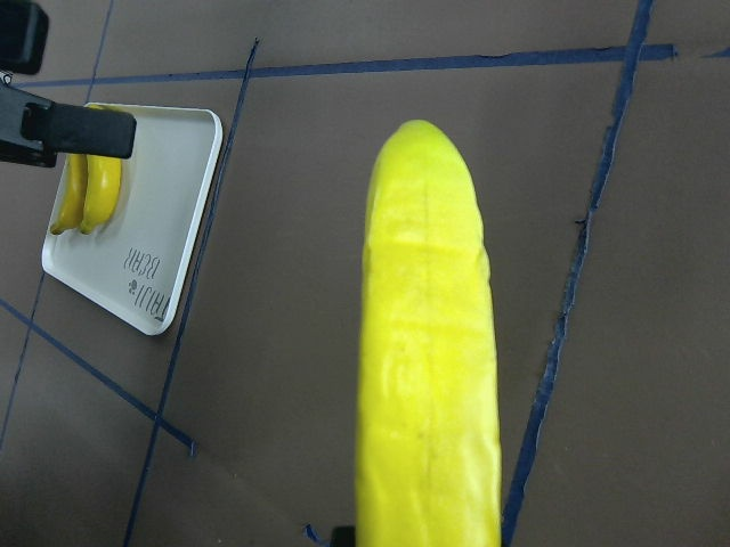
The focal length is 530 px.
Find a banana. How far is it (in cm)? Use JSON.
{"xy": [429, 458], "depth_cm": 11.1}
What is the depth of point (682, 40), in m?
0.32
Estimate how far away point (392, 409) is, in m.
0.12
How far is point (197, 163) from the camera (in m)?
0.62
